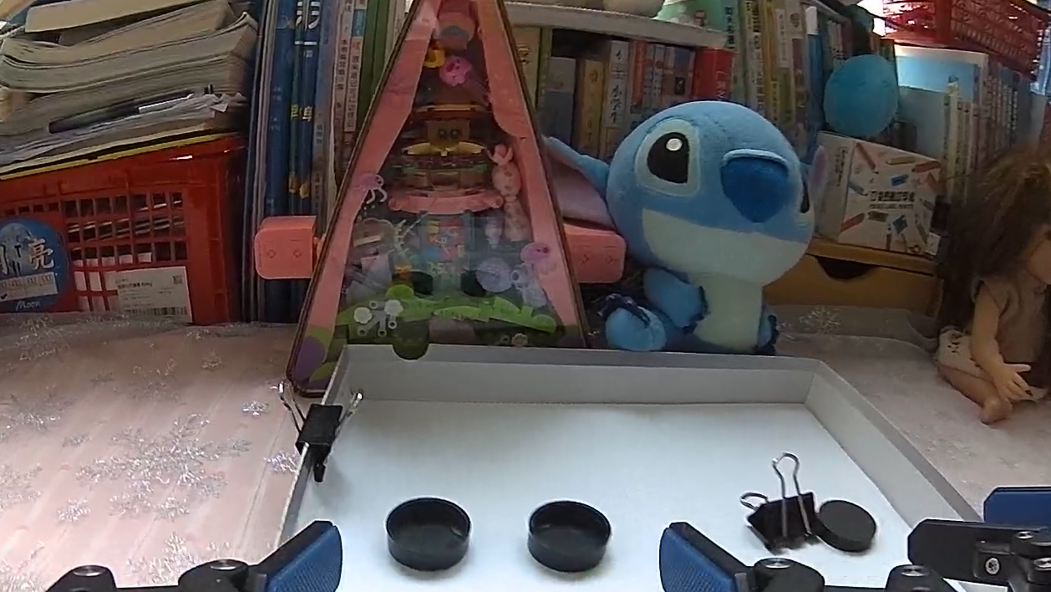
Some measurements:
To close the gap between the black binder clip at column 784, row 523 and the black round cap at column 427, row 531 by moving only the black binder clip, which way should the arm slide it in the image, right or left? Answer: left
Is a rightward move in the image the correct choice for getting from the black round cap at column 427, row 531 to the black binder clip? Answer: yes
